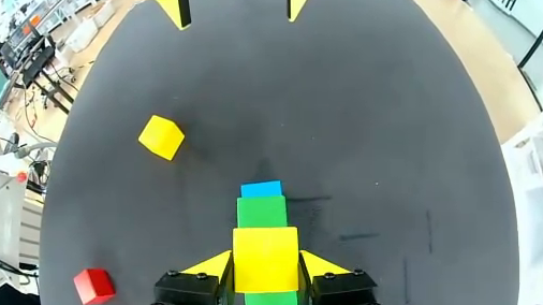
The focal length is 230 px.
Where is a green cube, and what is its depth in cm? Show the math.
Position in the image: (257, 212)
Opposite edges: (237, 211), (285, 211)
Size in the image = 285 − 237 = 48 px
Real size ≈ 3.4 cm
Distance = focal length × real size / size in the image = 230 × 3.4 / 48 = 16.3 cm
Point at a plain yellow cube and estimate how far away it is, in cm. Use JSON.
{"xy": [161, 136], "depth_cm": 19.3}
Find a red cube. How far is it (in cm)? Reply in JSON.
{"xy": [101, 287], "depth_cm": 15.2}
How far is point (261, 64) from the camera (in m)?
0.256
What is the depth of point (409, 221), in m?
0.182
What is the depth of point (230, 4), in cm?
32.1
